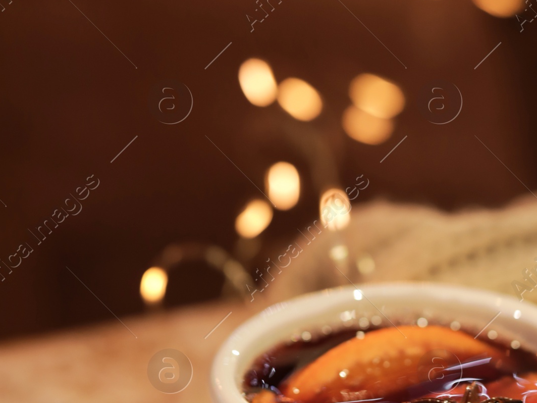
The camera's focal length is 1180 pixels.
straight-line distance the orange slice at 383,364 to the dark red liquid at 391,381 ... 0.4 cm
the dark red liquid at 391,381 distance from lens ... 27.0 cm
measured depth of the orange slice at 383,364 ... 27.1 cm
